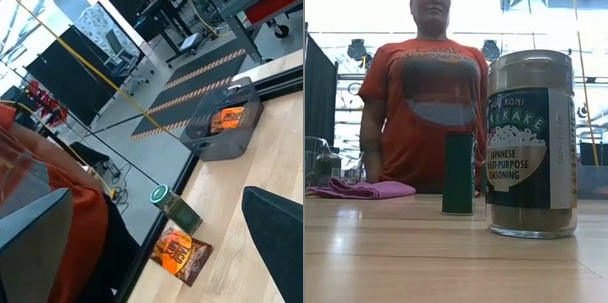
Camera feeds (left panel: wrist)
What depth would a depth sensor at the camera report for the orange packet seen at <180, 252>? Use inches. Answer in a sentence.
I'd say 20.1 in.
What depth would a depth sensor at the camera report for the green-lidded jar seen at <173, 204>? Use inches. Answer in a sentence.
I'd say 20.0 in.
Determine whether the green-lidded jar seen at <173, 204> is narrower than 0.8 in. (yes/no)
no
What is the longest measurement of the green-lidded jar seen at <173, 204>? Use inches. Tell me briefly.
Around 4.5 in, longest side.
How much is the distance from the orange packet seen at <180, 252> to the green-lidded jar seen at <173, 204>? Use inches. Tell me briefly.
Best guess: 3.5 in.
